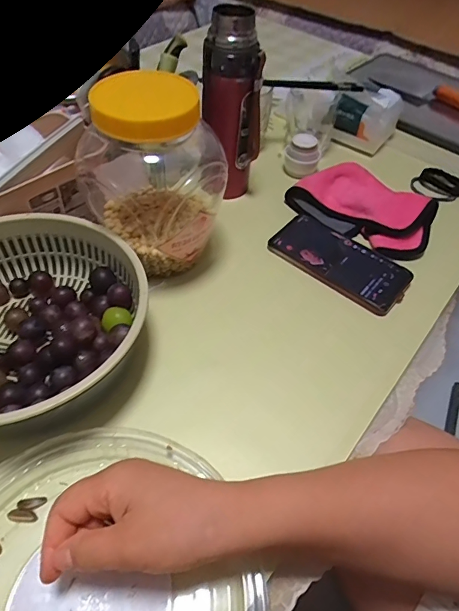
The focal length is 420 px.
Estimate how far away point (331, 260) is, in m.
0.503
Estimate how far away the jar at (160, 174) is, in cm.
45.2
